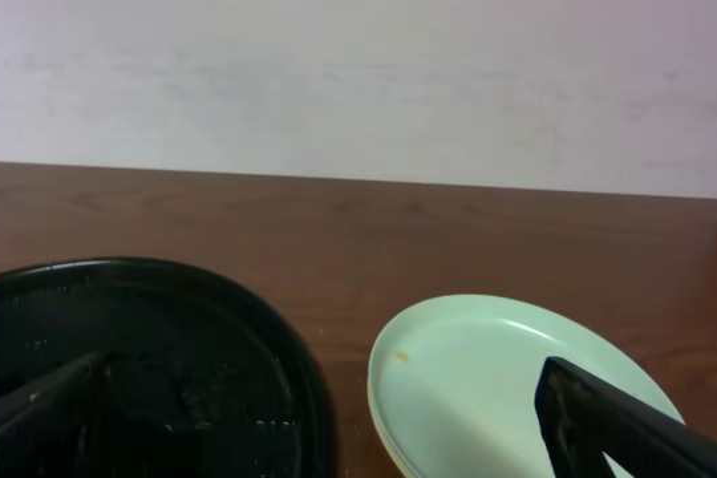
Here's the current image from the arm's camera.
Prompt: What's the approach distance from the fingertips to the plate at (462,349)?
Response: about 0.188 metres

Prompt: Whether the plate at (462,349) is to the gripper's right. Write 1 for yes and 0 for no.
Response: 1

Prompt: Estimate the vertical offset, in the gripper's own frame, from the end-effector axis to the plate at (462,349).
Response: 0.140 metres down

